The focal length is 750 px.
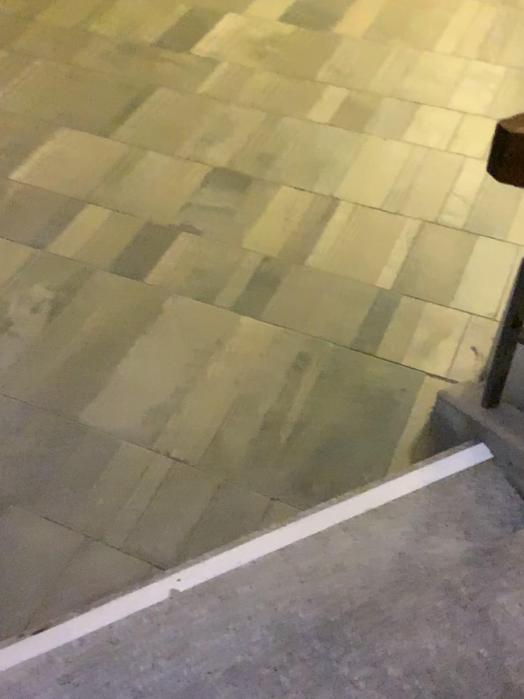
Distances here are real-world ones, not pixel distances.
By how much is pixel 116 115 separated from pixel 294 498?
80.4 inches

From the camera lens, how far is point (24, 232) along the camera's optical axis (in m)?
2.82

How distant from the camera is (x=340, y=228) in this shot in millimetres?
2792

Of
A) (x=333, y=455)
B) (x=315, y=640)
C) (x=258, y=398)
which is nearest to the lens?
(x=315, y=640)

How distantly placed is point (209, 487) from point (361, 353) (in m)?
0.68

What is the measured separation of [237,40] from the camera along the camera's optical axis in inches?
146

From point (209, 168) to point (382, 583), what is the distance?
1906 mm

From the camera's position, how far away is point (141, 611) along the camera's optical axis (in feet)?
5.69

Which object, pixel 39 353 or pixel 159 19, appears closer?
pixel 39 353

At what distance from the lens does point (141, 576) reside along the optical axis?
6.28ft

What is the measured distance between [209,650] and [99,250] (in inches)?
62.4

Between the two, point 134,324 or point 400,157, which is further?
point 400,157

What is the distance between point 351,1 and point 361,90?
0.86 m

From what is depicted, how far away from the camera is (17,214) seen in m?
2.88

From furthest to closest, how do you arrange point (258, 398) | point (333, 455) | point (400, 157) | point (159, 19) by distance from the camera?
point (159, 19), point (400, 157), point (258, 398), point (333, 455)

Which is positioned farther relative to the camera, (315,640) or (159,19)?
(159,19)

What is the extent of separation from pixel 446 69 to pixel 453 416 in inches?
79.2

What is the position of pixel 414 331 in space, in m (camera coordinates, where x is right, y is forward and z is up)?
(0.50, 2.46, 0.06)

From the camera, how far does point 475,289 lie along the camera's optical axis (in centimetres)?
257

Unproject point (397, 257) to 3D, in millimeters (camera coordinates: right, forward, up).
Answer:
(482, 2687, 329)

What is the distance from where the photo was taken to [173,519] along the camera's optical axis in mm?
2028

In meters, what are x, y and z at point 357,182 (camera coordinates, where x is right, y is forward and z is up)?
(0.38, 2.97, 0.66)

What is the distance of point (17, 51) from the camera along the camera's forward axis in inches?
145
